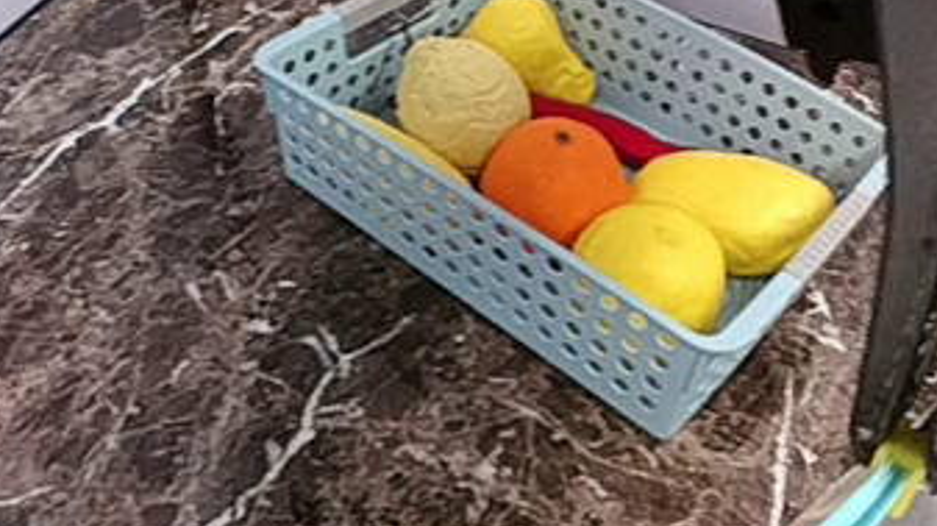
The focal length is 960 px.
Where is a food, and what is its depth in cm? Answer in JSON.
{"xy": [646, 246], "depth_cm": 41.5}
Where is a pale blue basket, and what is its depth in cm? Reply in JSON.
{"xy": [677, 79], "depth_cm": 54.3}
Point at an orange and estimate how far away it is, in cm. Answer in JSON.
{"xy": [554, 173], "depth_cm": 45.5}
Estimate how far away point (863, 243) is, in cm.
53.1
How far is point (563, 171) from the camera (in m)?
0.455
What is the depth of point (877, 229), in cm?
54.0
